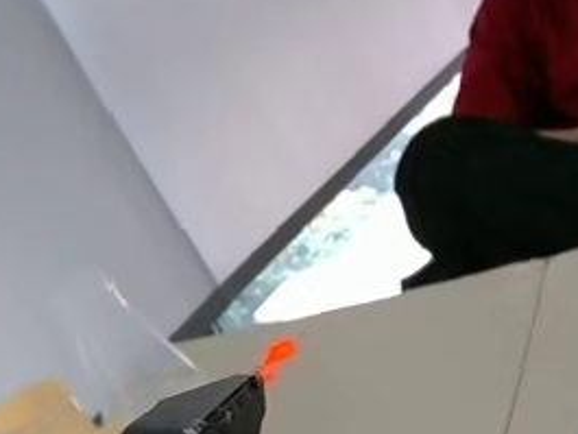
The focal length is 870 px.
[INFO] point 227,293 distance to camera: 106.5 cm
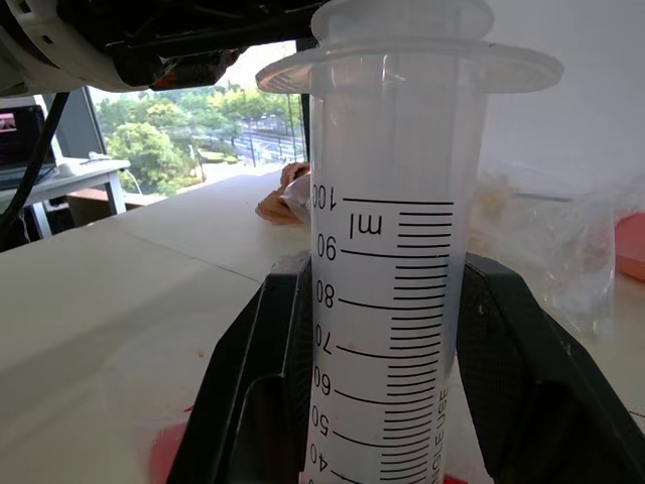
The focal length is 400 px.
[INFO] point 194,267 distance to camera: 49.1 cm
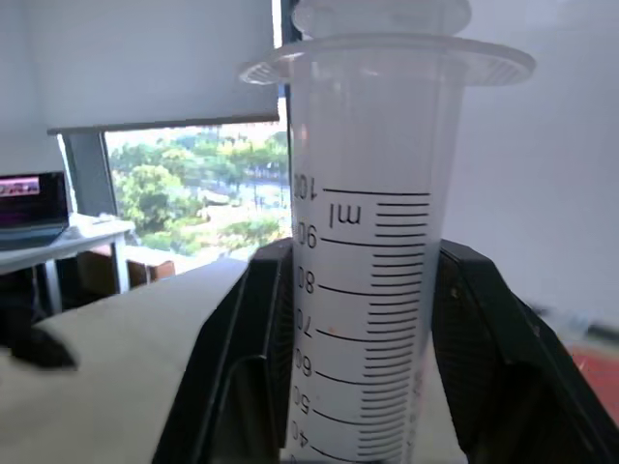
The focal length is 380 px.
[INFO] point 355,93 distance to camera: 7.1 cm
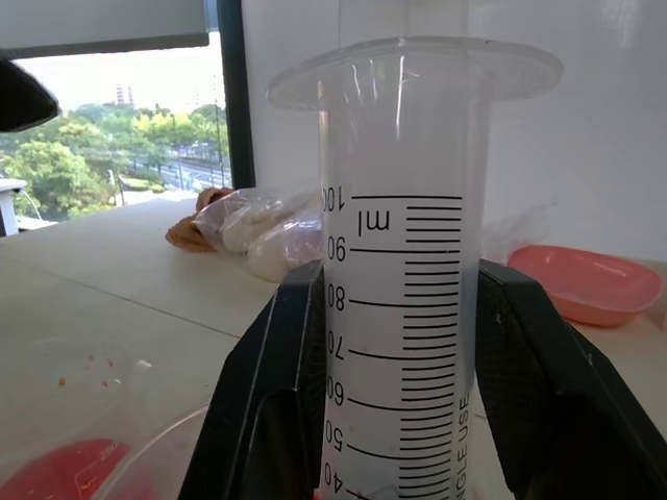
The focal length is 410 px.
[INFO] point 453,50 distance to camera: 7.6 cm
